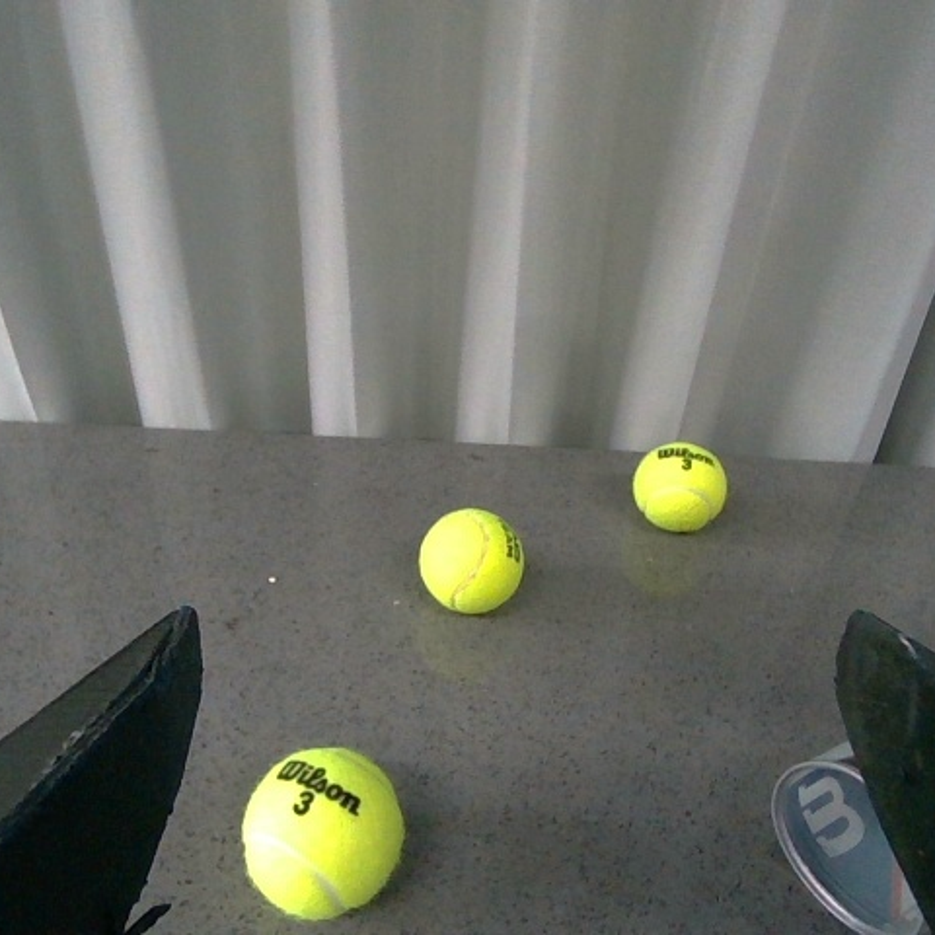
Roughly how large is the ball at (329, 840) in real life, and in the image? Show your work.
True span ≈ 6.5 cm
Edges: (265, 776), (378, 889)
Span in pixels = sqrt((378 - 265)^2 + (889 - 776)^2) = 160 px
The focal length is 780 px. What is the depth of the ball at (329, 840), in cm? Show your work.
Depth = focal length * true span / span in pixels = 780 * 6.5 / 160 = 31.7 cm
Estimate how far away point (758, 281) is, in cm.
63.7
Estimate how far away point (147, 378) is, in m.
0.679
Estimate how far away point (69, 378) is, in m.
0.701
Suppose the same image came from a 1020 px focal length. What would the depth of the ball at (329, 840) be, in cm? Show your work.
Depth = focal length * true span / span in pixels = 1020 * 6.5 / 160 = 41.4 cm
